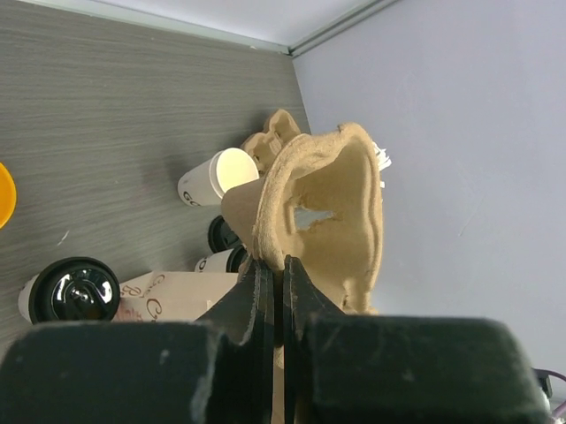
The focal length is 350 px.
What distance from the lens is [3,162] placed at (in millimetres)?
427

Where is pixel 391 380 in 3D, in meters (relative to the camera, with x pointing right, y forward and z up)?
(0.009, 0.030, -0.015)

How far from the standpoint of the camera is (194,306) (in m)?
0.348

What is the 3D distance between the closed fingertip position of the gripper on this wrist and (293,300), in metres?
0.060

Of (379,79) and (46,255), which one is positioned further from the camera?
(379,79)

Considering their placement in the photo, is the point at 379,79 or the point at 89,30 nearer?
the point at 89,30

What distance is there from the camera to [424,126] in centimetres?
83.9

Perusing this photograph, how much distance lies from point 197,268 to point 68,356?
1.967 feet

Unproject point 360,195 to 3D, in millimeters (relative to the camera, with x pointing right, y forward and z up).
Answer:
(41, 186, 10)

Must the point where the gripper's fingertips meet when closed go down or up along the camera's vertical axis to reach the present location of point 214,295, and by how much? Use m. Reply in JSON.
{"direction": "down", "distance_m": 0.069}

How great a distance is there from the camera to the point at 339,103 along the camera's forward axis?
3.129 ft

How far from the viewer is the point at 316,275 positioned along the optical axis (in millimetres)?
202

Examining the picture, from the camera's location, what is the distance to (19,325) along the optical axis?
41.5 cm

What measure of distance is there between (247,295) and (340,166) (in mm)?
110

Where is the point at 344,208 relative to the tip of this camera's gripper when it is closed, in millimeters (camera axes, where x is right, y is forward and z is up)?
(37, 44, 21)

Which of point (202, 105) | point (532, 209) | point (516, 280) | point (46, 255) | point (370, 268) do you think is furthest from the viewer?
point (516, 280)

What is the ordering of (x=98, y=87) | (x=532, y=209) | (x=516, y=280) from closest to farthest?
(x=98, y=87) < (x=532, y=209) < (x=516, y=280)

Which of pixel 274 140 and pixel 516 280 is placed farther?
pixel 516 280

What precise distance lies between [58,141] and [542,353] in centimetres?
106.5

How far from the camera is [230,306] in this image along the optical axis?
0.279 feet

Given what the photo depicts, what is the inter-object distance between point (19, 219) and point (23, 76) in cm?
19.4

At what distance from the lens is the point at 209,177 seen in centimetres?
53.3

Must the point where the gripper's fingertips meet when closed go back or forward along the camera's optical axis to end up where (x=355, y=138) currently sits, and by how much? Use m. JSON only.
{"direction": "forward", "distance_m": 0.021}

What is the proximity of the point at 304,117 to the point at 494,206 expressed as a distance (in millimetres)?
524

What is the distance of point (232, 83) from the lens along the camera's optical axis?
0.764m

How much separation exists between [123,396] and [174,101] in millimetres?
675

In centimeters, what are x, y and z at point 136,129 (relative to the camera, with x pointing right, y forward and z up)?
(-24.4, 57.2, 14.0)
